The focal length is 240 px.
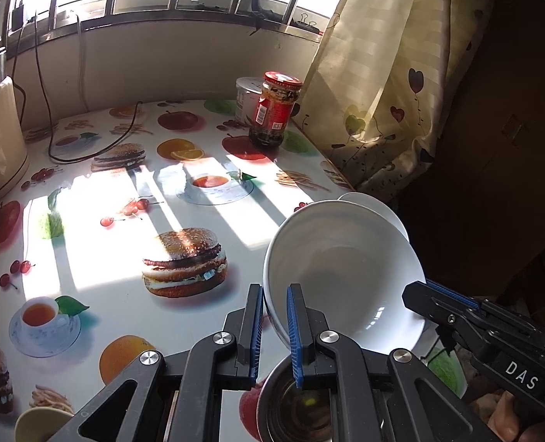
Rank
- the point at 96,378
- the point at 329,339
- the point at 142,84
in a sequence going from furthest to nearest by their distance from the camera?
1. the point at 142,84
2. the point at 96,378
3. the point at 329,339

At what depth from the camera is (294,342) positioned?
0.078 metres

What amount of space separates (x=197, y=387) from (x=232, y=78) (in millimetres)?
619

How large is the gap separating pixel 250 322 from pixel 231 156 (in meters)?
0.338

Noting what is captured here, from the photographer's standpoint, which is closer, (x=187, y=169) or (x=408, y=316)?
(x=408, y=316)

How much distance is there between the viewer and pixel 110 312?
180 millimetres

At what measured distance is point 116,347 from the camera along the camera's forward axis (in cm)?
16.2

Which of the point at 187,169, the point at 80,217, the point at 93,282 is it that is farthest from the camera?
the point at 187,169

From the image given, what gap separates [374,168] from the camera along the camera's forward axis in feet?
1.925

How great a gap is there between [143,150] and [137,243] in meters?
0.185

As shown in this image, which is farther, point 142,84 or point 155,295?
point 142,84

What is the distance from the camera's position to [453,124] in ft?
2.244

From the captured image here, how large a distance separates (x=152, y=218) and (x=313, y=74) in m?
0.489

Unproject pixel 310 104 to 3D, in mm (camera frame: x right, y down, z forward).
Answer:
(95, -291, 540)

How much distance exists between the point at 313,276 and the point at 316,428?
16.1 cm

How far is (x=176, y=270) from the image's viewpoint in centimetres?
23.3

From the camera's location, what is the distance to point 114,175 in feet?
0.946

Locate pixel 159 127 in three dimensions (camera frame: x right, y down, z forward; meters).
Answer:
(-0.216, -0.182, 0.394)

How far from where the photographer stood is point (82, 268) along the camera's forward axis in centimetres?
19.4

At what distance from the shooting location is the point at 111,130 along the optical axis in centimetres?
35.3

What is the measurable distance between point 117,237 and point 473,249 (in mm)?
1090

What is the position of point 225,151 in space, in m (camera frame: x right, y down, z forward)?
(-0.080, -0.120, 0.390)

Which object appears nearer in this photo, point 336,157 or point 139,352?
point 139,352
